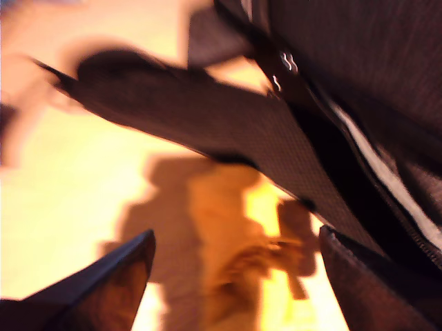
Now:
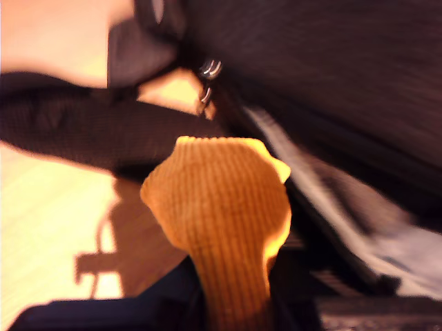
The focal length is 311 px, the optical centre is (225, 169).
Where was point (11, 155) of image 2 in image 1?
[97, 127]
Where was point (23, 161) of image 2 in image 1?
[107, 133]
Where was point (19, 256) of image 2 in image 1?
[101, 213]
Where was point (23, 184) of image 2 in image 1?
[107, 153]
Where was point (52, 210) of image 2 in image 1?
[130, 177]
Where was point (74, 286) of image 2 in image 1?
hidden
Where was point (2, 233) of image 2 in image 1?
[88, 193]
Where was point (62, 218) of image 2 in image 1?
[138, 184]
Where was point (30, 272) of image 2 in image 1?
[109, 227]
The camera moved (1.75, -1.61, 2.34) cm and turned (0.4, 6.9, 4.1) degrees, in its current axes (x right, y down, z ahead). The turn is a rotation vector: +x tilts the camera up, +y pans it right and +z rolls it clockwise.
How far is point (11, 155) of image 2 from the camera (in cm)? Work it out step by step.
Same point in image 1: (97, 127)
Lens distortion: small
With the camera's turn undone = (97, 127) rotated by (-0.4, -6.9, -4.1) degrees = (48, 138)
Shift in x = 48 - 11 = 37 px
Pixels from centre = 48 - 225 = -177 px
Depth = (focal length * move right - pixels from centre * move ahead) / shift = (311 * 1.75 - (-177) * 2.34) / 37 = (544.25 - (-414.18)) / 37 = 958.43 / 37 = 25.9 cm
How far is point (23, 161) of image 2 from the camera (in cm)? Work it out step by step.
Same point in image 1: (107, 133)
Lens distortion: small
With the camera's turn undone = (107, 133) rotated by (-0.4, -6.9, -4.1) degrees = (60, 144)
Shift in x = 60 - 23 = 37 px
Pixels from centre = 60 - 225 = -165 px
Depth = (focal length * move right - pixels from centre * move ahead) / shift = (311 * 1.75 - (-165) * 2.34) / 37 = (544.25 - (-386.1)) / 37 = 930.35 / 37 = 25.1 cm
